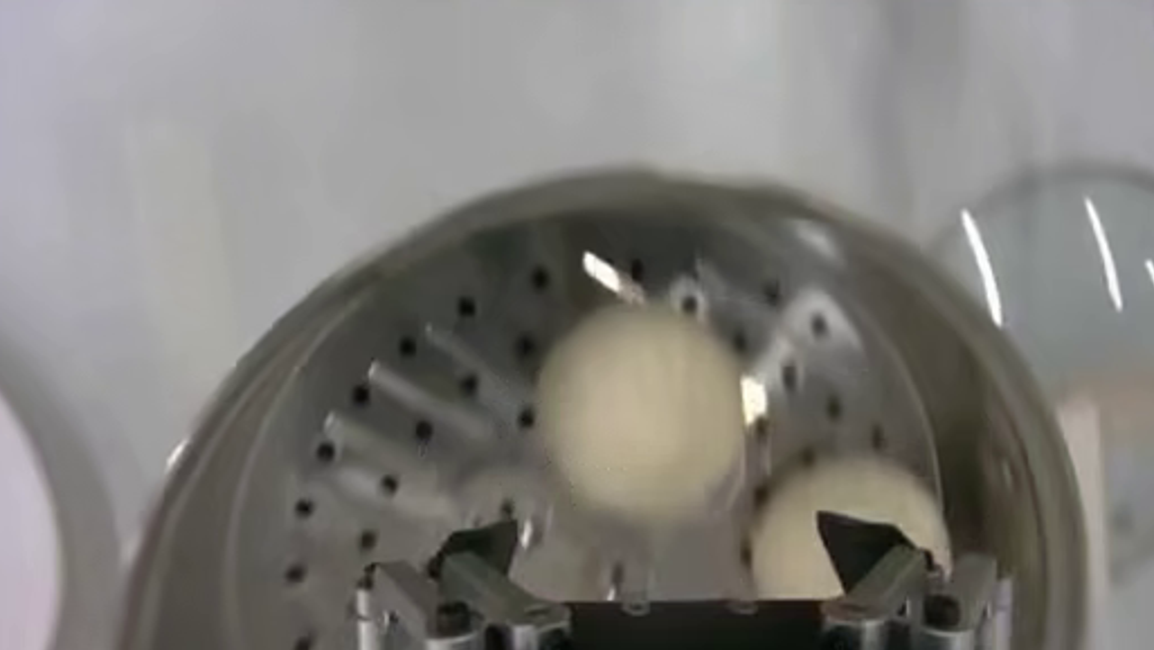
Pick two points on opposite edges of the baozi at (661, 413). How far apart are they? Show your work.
Actual size ≈ 6.9 cm
Endpoints: (543, 424), (740, 406)
Size in pixels = √((740 - 543)² + (424 - 406)²) = 198 px
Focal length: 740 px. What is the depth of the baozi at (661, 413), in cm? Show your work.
Depth = focal length × actual size / size in pixels = 740 × 6.9 / 198 = 25.8 cm
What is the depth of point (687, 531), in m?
0.292
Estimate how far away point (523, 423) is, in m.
0.271
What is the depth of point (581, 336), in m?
0.261
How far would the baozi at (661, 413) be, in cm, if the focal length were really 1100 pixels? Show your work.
Depth = focal length × actual size / size in pixels = 1100 × 6.9 / 198 = 38.3 cm
